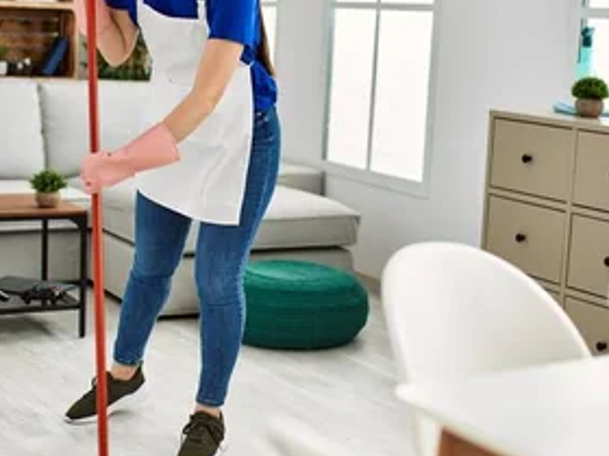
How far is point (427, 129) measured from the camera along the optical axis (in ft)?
17.0

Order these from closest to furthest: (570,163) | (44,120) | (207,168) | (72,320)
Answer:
(207,168) → (570,163) → (72,320) → (44,120)

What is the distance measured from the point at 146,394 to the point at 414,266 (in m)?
2.08

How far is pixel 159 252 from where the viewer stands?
326 centimetres

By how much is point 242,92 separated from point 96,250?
52 cm

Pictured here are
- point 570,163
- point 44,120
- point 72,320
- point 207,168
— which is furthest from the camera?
point 44,120

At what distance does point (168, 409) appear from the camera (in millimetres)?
3706

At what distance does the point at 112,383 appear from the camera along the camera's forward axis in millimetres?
3485

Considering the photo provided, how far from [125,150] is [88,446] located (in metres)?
0.98

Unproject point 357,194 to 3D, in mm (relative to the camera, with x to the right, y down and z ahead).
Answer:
(232, -147, 5674)

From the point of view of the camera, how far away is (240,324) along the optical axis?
3.23 m

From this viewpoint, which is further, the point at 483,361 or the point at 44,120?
the point at 44,120

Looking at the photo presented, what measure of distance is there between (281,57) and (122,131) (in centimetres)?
95

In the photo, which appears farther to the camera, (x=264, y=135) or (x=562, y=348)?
(x=264, y=135)

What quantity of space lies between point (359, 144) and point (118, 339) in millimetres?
2498

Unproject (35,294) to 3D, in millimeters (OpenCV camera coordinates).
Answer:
(-898, 221, 4389)

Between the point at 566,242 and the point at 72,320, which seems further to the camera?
the point at 72,320

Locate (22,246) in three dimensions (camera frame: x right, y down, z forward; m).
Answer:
(-1.07, 0.07, 5.00)

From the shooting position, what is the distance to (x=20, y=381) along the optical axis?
12.9ft

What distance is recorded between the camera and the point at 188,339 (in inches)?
178

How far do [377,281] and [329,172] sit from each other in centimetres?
62

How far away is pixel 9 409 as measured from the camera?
3.64 metres

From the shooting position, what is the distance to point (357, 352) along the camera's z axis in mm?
4493
